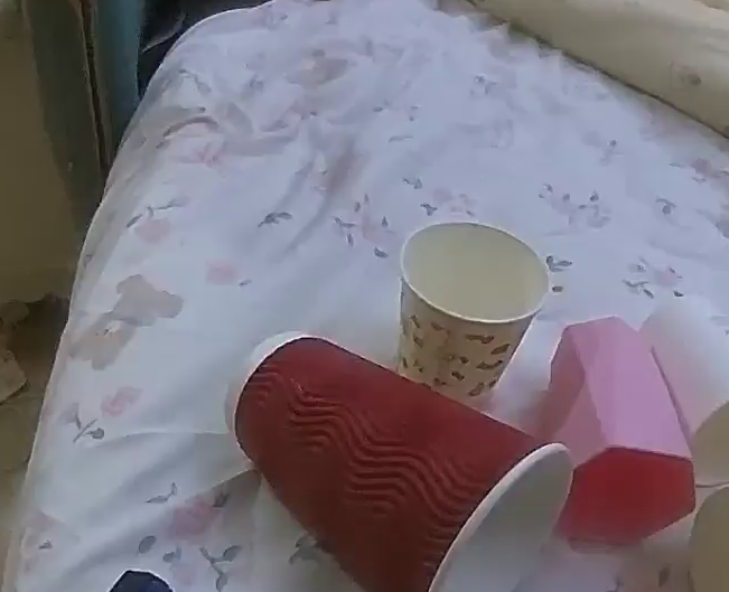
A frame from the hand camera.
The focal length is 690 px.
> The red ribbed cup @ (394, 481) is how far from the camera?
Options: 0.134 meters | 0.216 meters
0.216 meters
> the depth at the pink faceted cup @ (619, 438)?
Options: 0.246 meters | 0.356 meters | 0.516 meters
0.246 meters
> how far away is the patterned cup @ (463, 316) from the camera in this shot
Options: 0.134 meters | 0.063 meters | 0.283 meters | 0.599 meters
0.283 meters
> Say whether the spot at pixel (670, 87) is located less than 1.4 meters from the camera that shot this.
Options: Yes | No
Yes
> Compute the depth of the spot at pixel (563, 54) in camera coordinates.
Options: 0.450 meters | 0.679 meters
0.679 meters
